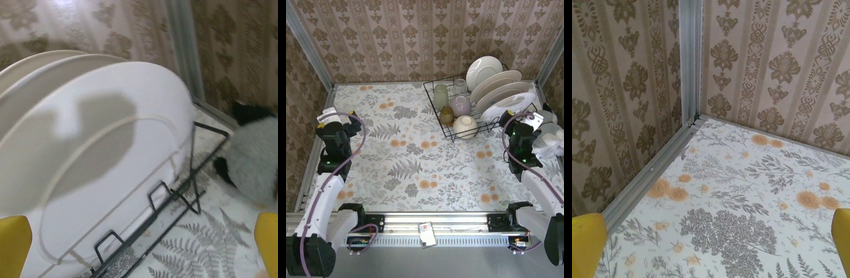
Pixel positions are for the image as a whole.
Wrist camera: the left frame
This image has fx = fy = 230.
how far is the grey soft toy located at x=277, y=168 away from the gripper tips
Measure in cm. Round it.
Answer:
21cm
